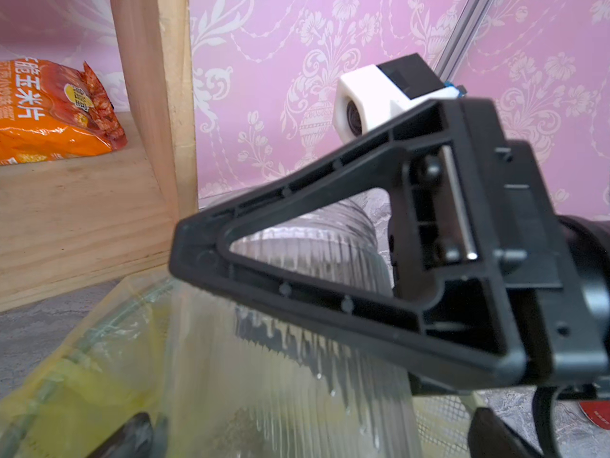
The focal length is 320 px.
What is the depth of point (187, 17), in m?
0.156
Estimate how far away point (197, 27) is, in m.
0.419
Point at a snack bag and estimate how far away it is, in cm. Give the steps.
Pixel: (21, 110)
Opposite edges: (1, 61), (9, 163)
Span in pixels = sqrt((9 - 1)^2 + (163 - 61)^2) = 102 px
Physical span ≈ 8.9 cm
Depth = focal length * physical span / span in pixels = 320 * 8.9 / 102 = 27.9 cm
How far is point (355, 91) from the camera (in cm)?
15.1
